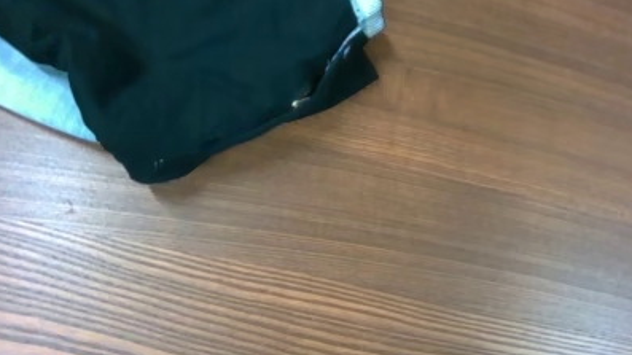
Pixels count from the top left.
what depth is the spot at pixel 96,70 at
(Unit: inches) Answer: 15.2 inches
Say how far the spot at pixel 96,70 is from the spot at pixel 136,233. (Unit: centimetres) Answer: 13.5 centimetres
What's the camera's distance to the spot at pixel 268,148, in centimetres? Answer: 47.5 centimetres
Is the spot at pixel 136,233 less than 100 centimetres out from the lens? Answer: Yes
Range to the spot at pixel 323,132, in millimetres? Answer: 486 millimetres
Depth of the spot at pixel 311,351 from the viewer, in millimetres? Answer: 442 millimetres
